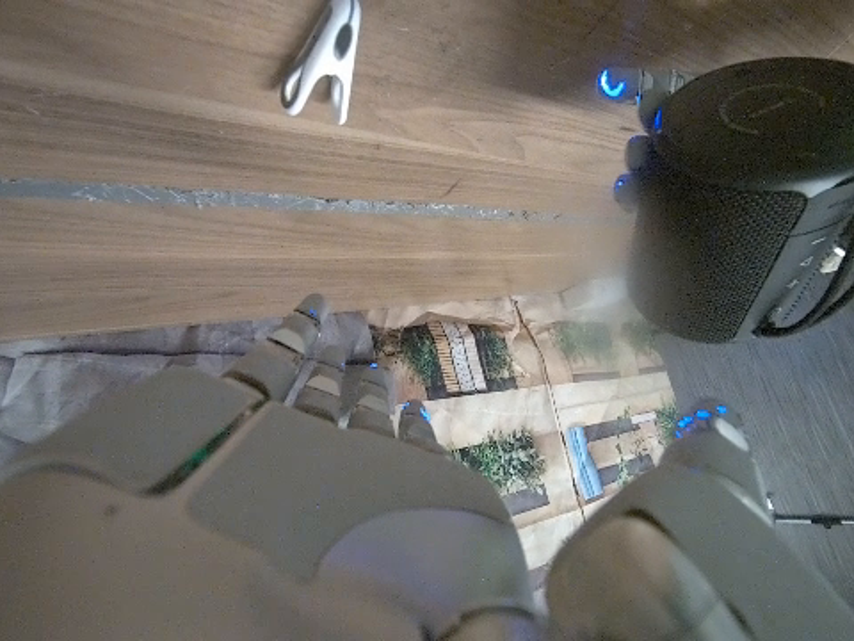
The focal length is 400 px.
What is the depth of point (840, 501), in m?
1.514
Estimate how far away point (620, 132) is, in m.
0.357
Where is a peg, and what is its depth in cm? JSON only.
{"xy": [321, 57], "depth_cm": 19.1}
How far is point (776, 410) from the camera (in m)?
1.645
